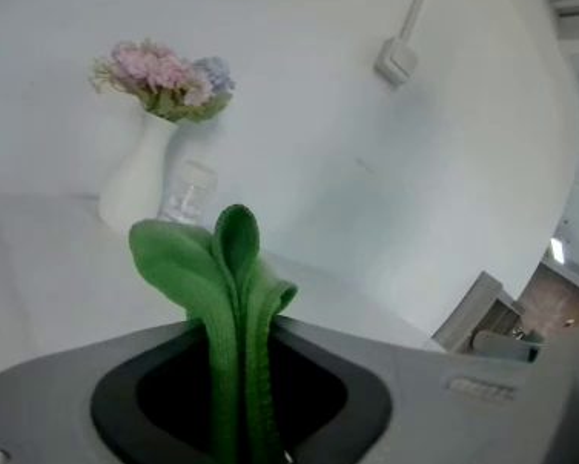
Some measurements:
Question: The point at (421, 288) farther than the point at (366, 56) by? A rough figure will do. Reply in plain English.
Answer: 431 millimetres.

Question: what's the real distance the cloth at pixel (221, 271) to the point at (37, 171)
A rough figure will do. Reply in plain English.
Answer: I'd say 622 millimetres.

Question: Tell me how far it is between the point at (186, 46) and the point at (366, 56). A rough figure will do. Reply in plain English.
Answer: The distance is about 420 millimetres.

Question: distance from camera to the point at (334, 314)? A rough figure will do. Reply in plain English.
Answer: Looks like 521 millimetres.

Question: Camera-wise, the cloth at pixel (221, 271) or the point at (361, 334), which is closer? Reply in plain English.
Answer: The cloth at pixel (221, 271) is nearer the lens.

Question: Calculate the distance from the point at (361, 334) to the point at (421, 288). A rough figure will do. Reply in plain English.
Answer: ~535 millimetres

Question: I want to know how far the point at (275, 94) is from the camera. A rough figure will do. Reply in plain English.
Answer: Roughly 453 millimetres.

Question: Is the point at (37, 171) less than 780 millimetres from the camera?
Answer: Yes

